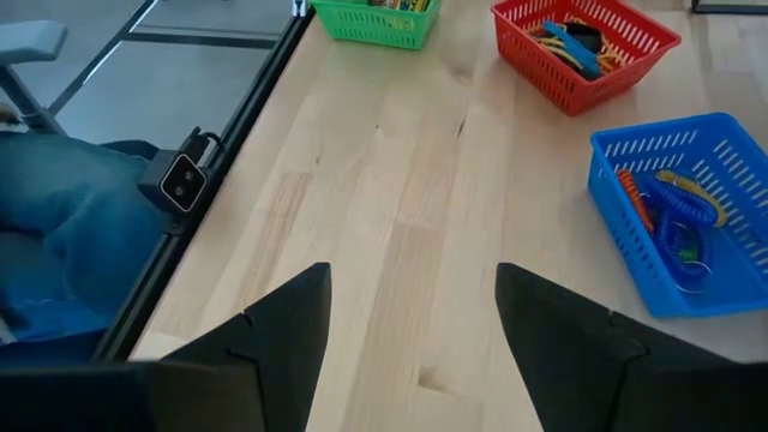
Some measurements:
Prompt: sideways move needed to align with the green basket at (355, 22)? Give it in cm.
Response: left by 4.4 cm

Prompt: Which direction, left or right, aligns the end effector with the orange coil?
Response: right

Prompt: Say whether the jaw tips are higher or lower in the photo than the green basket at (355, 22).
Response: lower

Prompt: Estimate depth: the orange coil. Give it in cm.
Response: 30.0 cm

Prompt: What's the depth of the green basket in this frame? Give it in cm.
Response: 47.4 cm

